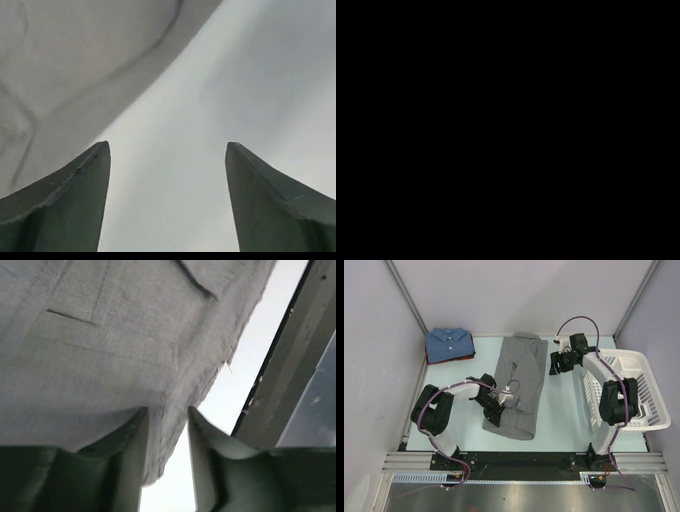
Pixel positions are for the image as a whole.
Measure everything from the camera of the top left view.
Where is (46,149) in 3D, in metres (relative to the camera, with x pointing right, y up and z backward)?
(-0.106, -0.020, -0.296)

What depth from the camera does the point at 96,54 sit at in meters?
0.255

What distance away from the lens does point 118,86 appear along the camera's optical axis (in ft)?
0.849

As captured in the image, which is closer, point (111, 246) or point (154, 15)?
point (154, 15)

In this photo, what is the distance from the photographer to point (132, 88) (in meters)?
0.256

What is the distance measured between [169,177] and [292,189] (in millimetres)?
184

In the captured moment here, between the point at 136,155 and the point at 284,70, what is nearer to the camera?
the point at 284,70

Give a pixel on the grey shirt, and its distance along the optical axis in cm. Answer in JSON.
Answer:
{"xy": [45, 4], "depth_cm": 25.5}

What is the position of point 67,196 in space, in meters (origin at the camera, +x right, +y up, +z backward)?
(-0.027, -0.019, -0.093)

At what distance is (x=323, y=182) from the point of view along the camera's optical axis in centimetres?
23.8

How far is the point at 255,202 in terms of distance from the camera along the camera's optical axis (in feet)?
0.339

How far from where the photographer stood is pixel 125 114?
10.46 inches

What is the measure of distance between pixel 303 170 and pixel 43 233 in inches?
8.06

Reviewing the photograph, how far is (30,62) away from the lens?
0.906 ft

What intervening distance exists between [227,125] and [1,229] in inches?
7.92

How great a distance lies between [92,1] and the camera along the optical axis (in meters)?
0.245

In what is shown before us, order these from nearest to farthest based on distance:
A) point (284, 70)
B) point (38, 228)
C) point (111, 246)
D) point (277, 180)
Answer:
point (38, 228)
point (277, 180)
point (284, 70)
point (111, 246)

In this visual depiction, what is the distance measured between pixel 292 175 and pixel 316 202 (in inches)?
6.64
